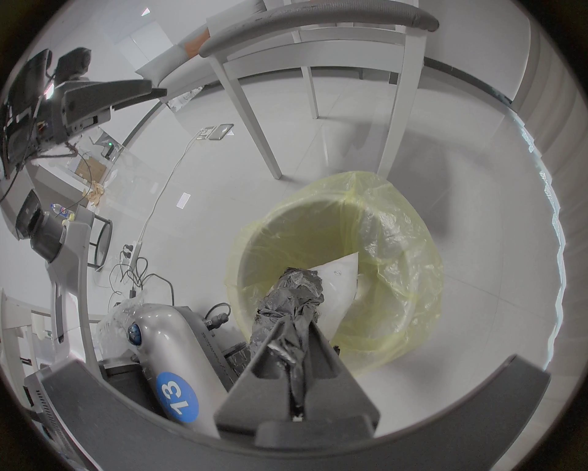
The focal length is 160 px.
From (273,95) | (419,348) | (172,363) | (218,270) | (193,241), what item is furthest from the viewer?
(273,95)

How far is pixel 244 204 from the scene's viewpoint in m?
0.55

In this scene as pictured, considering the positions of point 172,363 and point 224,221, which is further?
point 224,221

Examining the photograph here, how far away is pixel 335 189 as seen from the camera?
0.20 metres

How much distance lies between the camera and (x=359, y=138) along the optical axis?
527mm

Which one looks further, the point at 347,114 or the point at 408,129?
the point at 347,114

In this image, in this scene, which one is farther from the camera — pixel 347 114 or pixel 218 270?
pixel 347 114

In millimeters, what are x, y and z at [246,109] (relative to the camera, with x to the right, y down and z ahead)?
(-109, -294, 301)

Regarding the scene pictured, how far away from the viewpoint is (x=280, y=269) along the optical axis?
10.16 inches

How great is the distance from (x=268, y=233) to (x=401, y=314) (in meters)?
0.20

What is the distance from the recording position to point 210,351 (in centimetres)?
23.0

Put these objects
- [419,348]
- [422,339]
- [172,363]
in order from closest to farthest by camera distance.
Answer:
1. [422,339]
2. [172,363]
3. [419,348]

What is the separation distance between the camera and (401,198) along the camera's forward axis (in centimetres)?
17.6

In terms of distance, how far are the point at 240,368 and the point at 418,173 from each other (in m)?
0.74

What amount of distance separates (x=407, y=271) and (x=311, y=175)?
443 millimetres

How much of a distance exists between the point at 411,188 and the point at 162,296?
1004mm

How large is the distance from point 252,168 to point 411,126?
69.9 cm

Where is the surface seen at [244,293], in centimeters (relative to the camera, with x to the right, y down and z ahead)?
(-6.3, 7.5, 19.6)

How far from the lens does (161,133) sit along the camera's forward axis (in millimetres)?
1179

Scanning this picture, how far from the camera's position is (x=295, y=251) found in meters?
0.26

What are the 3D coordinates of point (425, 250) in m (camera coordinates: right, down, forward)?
(0.145, 0.016, 0.143)

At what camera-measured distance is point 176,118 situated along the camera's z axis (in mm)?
1191

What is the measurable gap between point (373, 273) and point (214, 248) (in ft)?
1.63
